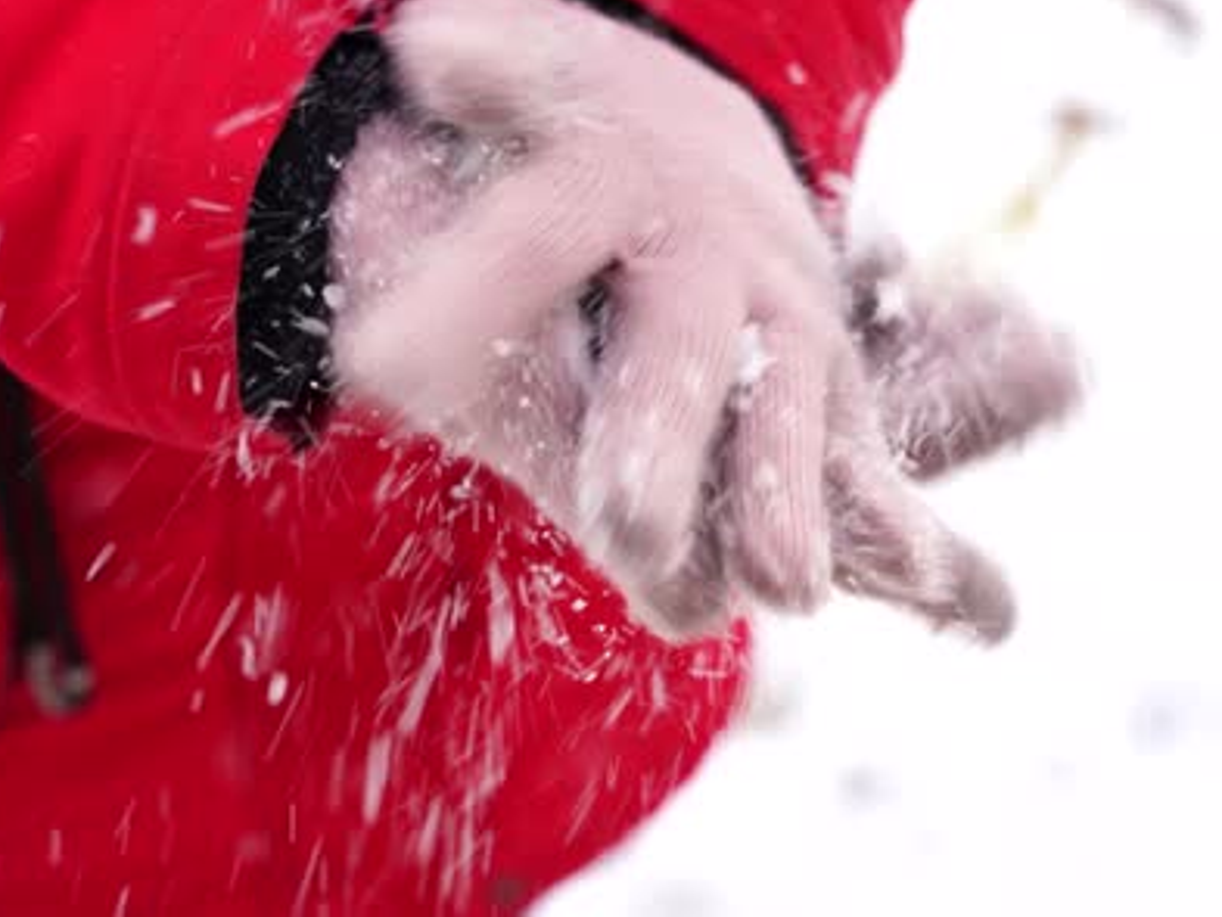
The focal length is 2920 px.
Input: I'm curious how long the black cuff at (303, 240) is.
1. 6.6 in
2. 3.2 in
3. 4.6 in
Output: 2
